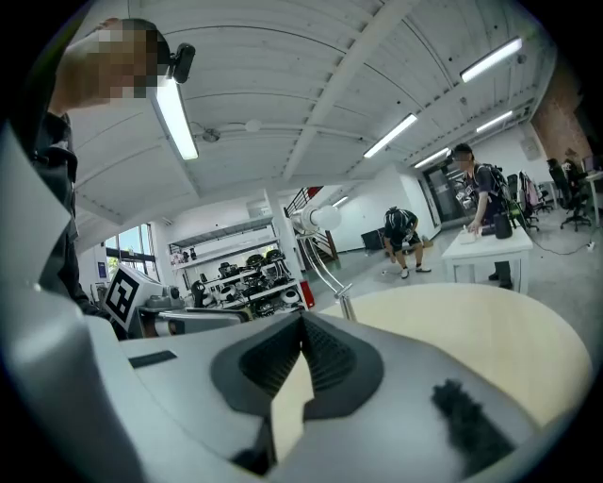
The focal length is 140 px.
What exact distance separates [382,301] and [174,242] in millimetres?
3003

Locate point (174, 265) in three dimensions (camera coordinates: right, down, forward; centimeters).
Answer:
(-211.7, 38.2, 182.5)

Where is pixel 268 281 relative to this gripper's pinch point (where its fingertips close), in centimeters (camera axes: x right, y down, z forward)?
(-63.9, 66.6, 238.8)

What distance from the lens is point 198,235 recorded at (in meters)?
2.115

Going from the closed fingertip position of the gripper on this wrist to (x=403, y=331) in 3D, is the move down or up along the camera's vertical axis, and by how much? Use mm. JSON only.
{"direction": "down", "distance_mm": 255}

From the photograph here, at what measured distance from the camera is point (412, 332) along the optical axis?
356mm

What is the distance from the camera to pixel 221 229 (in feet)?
7.599

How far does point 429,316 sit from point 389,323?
0.153 metres

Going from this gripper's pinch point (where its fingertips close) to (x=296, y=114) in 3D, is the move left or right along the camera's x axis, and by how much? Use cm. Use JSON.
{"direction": "left", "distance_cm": 11.1}

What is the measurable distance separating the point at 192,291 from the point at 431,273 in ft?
12.828

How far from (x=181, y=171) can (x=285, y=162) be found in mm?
1987

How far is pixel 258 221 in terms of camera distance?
8.625 ft

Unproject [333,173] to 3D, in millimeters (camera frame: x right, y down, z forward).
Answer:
(848, -2046, 3915)

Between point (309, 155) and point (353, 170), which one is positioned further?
point (353, 170)

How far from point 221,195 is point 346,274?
3.659 meters

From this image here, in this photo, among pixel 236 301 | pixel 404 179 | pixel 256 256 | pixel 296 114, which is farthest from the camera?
pixel 404 179

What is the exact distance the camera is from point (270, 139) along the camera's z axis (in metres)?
2.015

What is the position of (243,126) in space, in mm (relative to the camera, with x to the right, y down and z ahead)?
(-843, -1598, 1557)

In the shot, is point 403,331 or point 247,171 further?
point 247,171

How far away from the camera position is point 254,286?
238.7 centimetres

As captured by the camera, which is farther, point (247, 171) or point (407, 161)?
point (407, 161)

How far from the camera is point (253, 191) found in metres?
3.005

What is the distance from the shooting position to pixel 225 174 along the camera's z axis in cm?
248.5

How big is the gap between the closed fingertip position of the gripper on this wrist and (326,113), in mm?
2336

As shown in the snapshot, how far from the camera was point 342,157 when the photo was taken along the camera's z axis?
3.160 m

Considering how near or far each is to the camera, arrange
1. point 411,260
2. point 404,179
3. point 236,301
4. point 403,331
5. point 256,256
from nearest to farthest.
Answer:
point 403,331 → point 236,301 → point 256,256 → point 411,260 → point 404,179

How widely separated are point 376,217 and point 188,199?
18.240 feet
